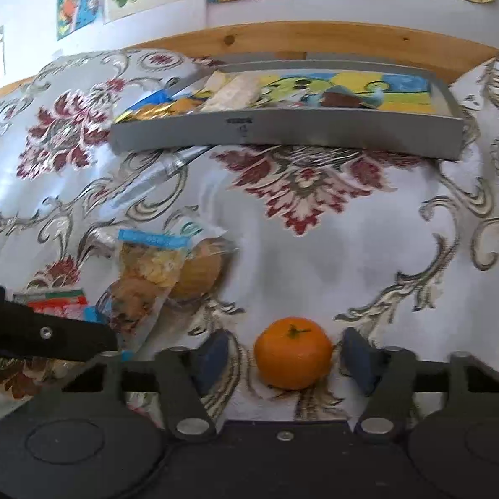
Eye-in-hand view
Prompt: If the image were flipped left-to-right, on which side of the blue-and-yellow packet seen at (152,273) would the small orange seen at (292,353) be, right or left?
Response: left

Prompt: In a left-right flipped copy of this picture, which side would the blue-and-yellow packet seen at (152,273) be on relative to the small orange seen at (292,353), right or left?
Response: right

